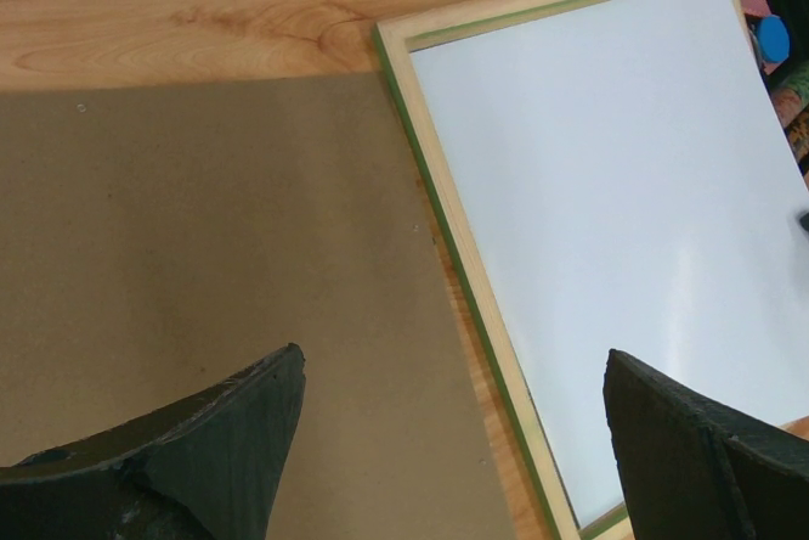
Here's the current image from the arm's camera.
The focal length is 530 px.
distance, fingertips to the backing board @ [175, 243] ... 226 millimeters.
